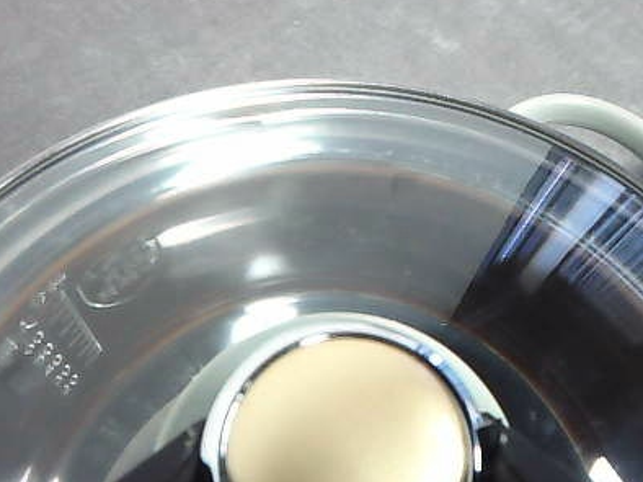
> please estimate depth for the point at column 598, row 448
Estimated at 211 mm.
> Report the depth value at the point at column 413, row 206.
Somewhere near 219 mm.
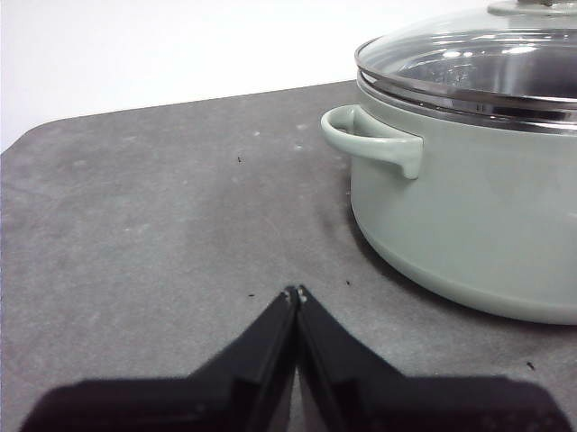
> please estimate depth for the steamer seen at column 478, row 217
Estimated at 215 mm.
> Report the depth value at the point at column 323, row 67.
Somewhere near 754 mm.
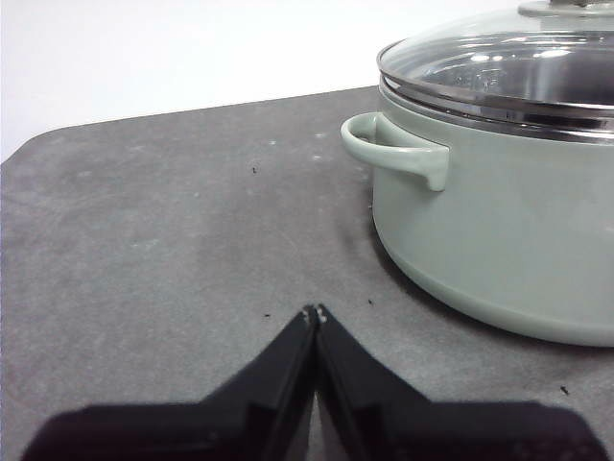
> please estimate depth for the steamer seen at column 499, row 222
Estimated at 216 mm.
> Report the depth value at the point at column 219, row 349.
Somewhere near 280 mm.
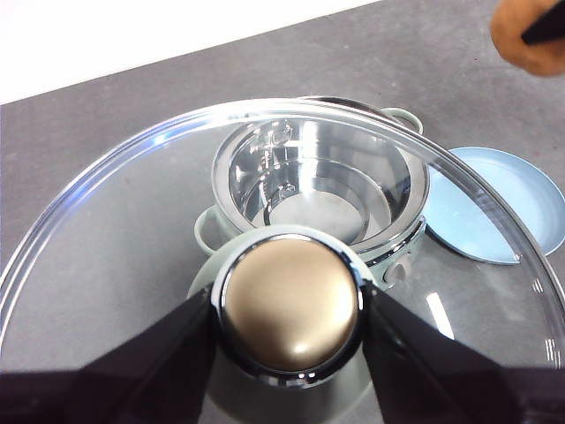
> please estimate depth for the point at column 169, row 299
Estimated at 493 mm.
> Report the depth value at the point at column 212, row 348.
Somewhere near 115 mm.
